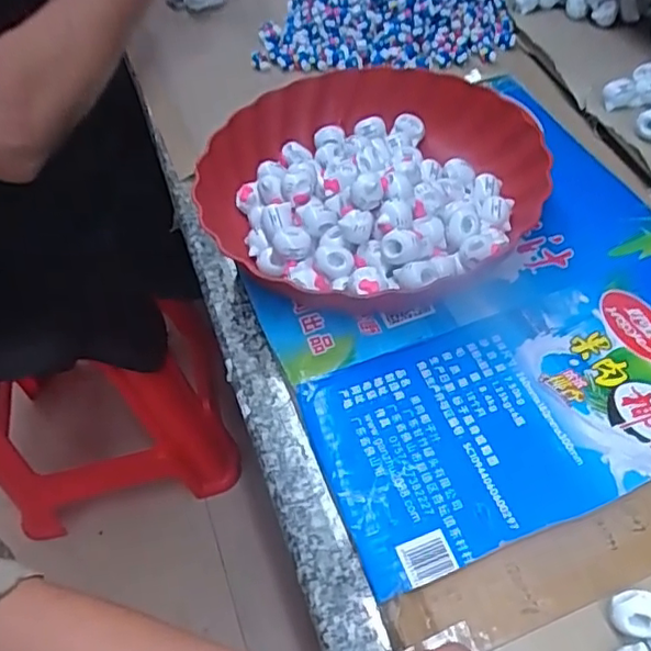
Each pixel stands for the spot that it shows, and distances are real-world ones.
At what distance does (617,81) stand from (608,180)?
0.275ft

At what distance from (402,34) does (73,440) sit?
3.846 ft

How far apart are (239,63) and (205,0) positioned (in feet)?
0.282

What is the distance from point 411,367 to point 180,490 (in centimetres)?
91.3

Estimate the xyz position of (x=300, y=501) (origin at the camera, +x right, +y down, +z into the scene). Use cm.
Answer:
(-1.4, 10.2, 36.4)

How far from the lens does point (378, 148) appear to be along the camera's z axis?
0.472 meters

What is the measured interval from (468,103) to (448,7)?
0.177 m

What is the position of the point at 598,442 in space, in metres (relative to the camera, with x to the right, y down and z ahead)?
(0.157, 0.067, 0.350)

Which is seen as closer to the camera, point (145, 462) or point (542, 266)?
point (542, 266)

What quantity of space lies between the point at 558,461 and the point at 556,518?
0.113ft

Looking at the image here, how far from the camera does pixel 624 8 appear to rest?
604 millimetres

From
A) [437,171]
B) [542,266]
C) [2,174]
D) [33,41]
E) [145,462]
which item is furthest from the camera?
[145,462]

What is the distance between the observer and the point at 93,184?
65.7cm

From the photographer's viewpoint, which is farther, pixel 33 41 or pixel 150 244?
pixel 150 244

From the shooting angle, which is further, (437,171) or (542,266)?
(437,171)

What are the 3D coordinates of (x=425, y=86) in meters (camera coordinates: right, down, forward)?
(0.083, -0.194, 0.534)

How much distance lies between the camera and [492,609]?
0.993ft

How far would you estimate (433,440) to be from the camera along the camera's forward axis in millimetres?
366

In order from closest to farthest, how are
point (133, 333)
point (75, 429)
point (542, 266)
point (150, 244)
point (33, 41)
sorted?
1. point (542, 266)
2. point (33, 41)
3. point (150, 244)
4. point (133, 333)
5. point (75, 429)

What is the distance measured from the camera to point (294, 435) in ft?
1.286

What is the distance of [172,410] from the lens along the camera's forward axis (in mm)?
1156

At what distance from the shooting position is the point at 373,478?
35.5 cm

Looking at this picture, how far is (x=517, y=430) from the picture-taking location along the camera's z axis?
0.363 metres
